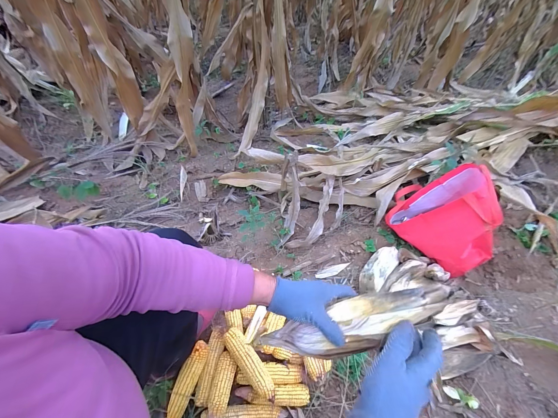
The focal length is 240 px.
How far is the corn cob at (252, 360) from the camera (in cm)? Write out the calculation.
Edges: (226, 331), (274, 400)
Actual size ≈ 20.4 cm
Apparent size = √((274 − 226)² + (400 − 331)²) = 84 px
Depth = focal length × actual size / apparent size = 240 × 20.4 / 84 = 58.3 cm
